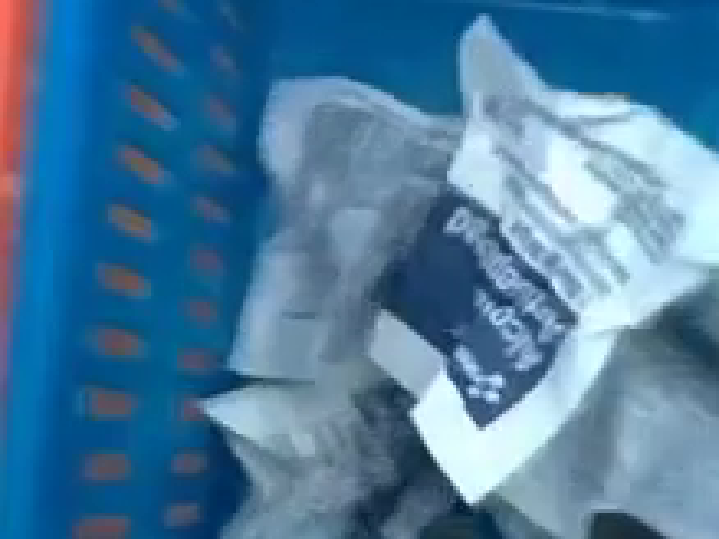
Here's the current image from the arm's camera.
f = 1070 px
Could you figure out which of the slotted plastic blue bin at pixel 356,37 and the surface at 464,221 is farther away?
The slotted plastic blue bin at pixel 356,37.
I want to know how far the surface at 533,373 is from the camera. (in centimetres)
13 centimetres.
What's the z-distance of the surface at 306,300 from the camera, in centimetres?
15 centimetres.
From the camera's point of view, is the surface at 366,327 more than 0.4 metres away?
No.
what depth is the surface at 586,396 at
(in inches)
5 inches.
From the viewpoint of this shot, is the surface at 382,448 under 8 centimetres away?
No.
